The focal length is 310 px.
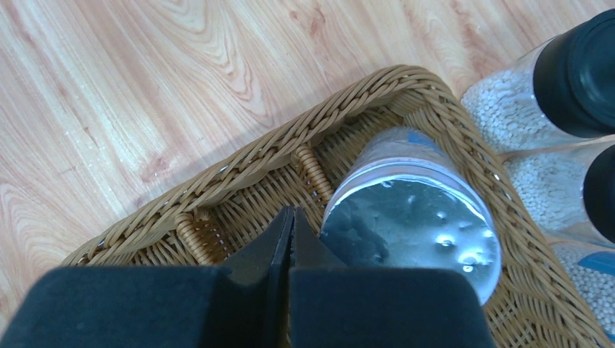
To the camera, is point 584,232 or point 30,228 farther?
point 30,228

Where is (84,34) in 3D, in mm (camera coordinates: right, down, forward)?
(-187, -117, 262)

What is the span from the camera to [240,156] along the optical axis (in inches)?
7.62

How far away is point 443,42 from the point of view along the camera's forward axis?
0.26 meters

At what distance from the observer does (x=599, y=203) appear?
0.540 ft

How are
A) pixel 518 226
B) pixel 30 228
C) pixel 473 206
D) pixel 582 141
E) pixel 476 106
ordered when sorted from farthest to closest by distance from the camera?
pixel 30 228 > pixel 476 106 > pixel 518 226 > pixel 582 141 > pixel 473 206

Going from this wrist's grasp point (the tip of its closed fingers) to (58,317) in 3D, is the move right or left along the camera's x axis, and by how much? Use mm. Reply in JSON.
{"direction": "left", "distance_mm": 18}

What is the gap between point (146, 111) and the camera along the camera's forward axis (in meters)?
0.26

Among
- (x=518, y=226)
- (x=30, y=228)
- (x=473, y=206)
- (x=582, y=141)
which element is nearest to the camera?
(x=473, y=206)

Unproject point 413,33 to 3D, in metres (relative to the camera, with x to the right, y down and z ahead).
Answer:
(0.092, -0.118, 0.264)

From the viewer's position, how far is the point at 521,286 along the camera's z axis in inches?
8.79

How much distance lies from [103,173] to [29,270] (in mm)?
98

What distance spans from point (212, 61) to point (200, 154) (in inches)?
3.11

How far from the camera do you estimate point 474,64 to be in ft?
0.86

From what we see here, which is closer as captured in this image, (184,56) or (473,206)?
(473,206)

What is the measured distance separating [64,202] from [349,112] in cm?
24.3

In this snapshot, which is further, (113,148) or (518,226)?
(113,148)

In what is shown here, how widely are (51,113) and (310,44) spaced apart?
22.5 centimetres

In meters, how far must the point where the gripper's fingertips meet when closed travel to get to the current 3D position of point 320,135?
0.08

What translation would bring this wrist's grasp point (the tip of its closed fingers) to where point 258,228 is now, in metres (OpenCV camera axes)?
(-0.030, 0.025, 0.097)

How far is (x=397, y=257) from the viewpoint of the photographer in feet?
0.38

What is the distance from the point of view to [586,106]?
0.506 feet

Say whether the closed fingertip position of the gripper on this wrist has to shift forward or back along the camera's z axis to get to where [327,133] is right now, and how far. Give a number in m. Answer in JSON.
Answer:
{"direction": "forward", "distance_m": 0.079}

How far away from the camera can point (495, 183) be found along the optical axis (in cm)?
19.8

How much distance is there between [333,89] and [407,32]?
0.265 ft

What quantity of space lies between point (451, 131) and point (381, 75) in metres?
0.06

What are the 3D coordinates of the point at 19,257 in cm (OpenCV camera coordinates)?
(-23.4, 7.0, 25.4)
